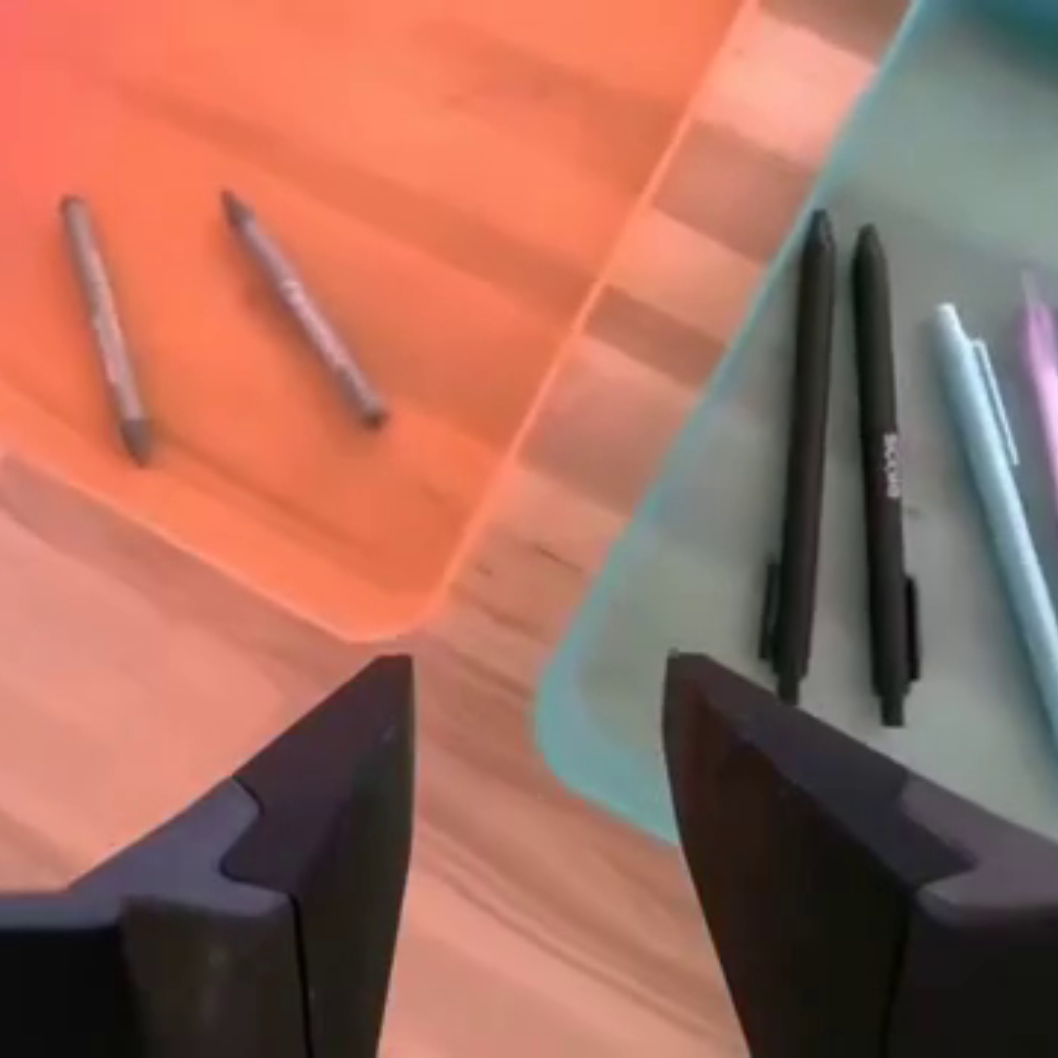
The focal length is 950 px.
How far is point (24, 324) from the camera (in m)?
0.306
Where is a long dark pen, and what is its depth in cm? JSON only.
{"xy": [891, 586], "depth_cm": 27.2}
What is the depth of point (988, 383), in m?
0.279
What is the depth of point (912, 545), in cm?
27.9
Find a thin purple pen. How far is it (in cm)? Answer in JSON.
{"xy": [1047, 348], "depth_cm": 27.5}
